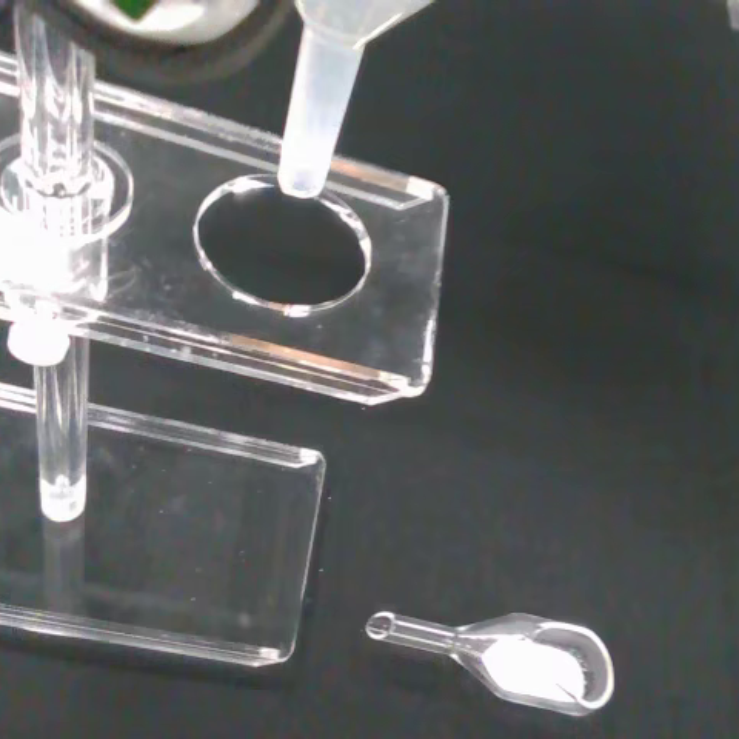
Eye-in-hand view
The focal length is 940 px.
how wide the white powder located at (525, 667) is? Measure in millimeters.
22
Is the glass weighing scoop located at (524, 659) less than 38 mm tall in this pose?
Yes.
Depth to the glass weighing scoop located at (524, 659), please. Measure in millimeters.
397
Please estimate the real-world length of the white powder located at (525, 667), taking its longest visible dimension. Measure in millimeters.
46
